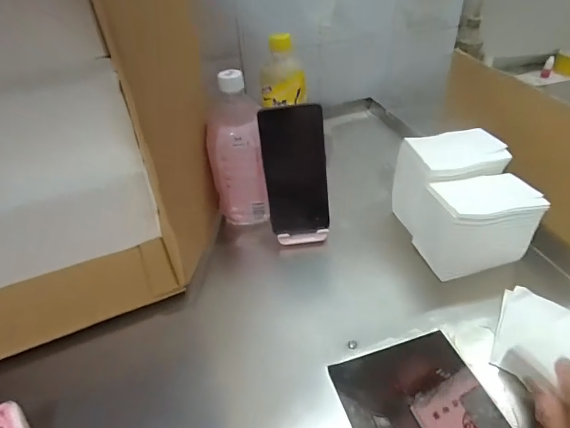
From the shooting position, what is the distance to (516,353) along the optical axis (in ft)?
1.069

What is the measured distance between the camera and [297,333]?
1.586ft

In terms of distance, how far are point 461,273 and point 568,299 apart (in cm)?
11.4

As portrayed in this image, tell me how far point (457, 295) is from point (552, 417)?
15.8 cm

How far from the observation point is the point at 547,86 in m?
0.935

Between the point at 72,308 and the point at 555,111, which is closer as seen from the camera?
the point at 555,111

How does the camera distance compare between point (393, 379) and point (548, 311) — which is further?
point (393, 379)

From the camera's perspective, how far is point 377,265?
0.473 m

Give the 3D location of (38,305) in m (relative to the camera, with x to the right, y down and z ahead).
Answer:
(-0.291, 0.108, 0.435)

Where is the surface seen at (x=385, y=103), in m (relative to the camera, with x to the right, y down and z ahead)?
(0.215, -0.237, 0.789)

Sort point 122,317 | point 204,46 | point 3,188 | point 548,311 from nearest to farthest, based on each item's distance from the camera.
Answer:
point 548,311 < point 122,317 < point 3,188 < point 204,46

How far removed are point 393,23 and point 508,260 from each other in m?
0.518

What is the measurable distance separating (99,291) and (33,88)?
38.9cm

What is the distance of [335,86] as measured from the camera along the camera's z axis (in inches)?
28.55

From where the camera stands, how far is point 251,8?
624 millimetres

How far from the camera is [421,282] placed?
0.445 meters

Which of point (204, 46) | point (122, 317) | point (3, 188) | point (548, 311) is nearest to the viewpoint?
point (548, 311)

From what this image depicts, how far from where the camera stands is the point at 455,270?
15.93 inches

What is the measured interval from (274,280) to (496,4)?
852 mm

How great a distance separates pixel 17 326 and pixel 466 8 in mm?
1064

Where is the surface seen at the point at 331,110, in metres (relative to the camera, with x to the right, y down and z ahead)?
(0.095, -0.208, 0.744)

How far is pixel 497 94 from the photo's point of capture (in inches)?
18.03

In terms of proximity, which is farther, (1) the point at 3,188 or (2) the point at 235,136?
(1) the point at 3,188
